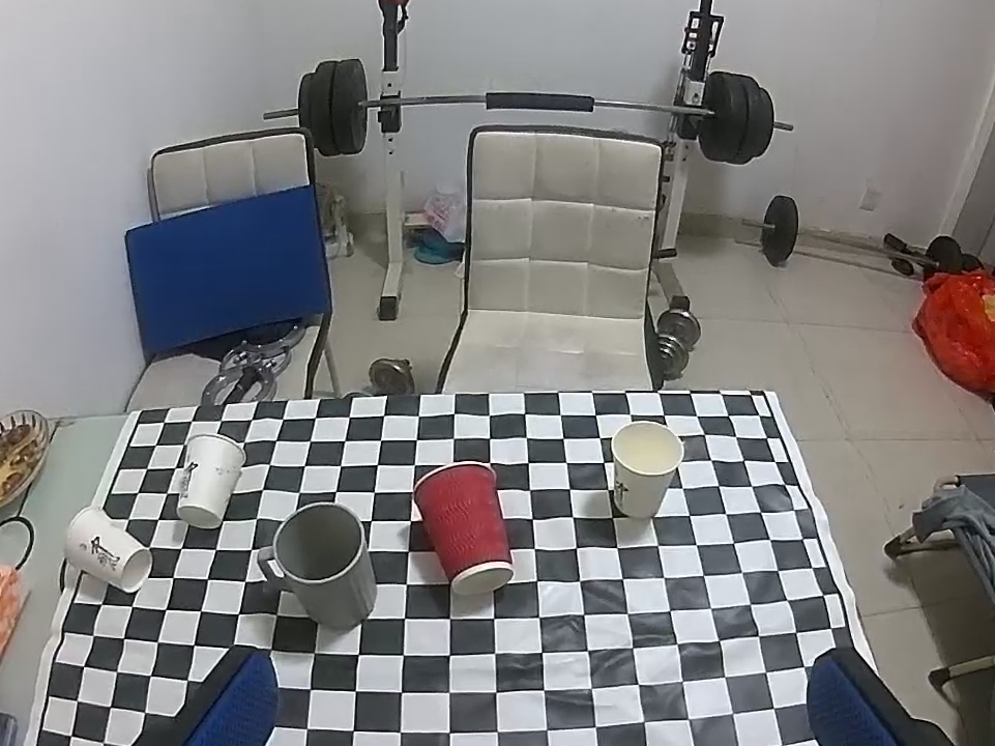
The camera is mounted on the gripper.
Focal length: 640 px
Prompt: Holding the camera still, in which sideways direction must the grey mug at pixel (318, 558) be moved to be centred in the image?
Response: right

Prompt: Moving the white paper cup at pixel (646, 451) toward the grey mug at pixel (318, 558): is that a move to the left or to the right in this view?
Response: left

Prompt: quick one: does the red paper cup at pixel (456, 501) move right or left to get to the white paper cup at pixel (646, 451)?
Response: right

